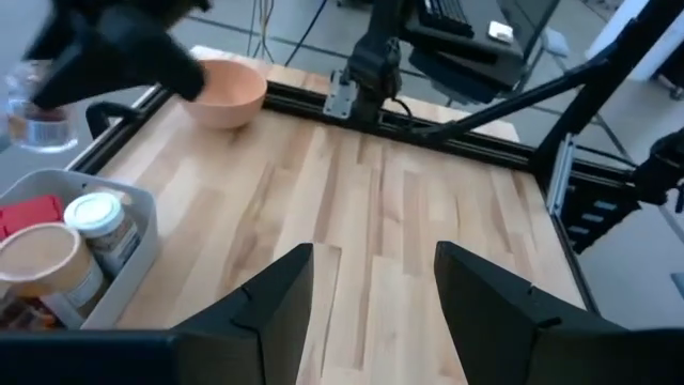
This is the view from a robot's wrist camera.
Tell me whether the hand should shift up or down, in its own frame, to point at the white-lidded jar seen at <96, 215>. down
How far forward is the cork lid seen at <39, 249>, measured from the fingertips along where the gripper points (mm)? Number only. 152
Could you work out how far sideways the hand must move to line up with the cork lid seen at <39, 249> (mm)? left: 262
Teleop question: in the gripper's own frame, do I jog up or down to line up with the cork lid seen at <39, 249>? down
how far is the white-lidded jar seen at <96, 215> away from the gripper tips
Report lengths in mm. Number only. 316
